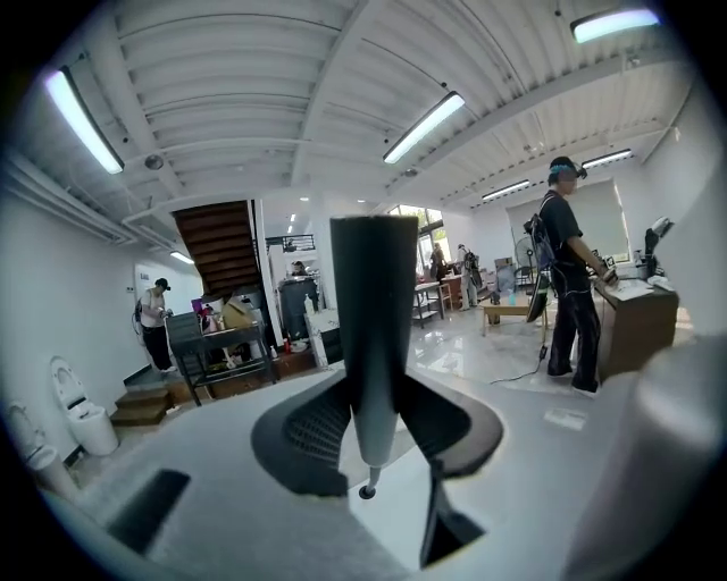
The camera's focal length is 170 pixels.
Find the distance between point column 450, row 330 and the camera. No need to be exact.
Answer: 273 cm.
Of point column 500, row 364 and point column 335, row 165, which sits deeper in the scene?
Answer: Point column 335, row 165 is more distant.
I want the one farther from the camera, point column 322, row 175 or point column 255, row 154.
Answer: Point column 322, row 175, by depth.
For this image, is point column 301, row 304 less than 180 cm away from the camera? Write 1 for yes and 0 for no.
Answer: 0
